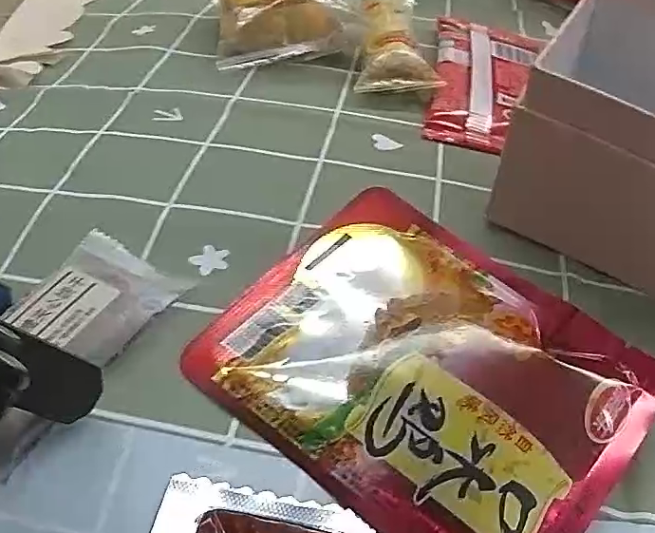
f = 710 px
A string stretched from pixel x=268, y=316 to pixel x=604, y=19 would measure 0.283 m.
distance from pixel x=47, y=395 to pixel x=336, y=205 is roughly 0.140 m
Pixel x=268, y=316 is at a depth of 0.218 m.
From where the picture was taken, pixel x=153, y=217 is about 0.262 m away.
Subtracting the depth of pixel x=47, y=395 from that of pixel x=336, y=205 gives 0.105 m.
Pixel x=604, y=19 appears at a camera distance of 0.368 m.
